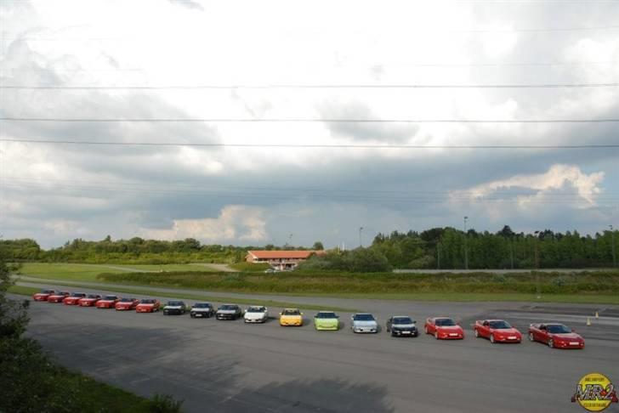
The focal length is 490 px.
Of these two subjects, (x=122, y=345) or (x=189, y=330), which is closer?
(x=122, y=345)

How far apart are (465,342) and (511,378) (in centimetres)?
1029

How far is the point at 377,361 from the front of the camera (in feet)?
72.8

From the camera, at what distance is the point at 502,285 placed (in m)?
68.5

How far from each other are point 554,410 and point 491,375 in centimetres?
486

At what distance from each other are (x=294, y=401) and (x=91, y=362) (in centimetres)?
1162

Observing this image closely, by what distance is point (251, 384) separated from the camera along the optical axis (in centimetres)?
1786

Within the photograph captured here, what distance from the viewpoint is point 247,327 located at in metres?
35.8

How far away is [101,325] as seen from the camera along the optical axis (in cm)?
3609

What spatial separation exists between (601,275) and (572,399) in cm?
7365

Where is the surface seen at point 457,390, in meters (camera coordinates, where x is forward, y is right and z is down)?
(16.72, 5.10, 6.32)

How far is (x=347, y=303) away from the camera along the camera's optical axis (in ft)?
187

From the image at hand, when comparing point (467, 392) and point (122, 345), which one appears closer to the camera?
point (467, 392)

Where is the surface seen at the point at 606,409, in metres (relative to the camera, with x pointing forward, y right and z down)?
(14.47, 8.83, 6.03)

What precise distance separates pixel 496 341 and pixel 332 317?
38.8 ft

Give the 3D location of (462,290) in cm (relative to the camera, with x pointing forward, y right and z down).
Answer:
(7044, 2209, 1212)

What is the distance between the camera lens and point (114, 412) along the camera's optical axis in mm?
13094

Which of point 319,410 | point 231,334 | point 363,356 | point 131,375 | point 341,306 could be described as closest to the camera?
point 319,410

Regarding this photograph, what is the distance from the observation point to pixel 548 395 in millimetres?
15883

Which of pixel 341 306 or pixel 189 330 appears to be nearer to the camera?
pixel 189 330

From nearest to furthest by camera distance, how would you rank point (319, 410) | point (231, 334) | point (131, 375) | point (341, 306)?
point (319, 410), point (131, 375), point (231, 334), point (341, 306)

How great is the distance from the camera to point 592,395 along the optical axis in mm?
14961

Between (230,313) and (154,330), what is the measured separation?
8.38 metres
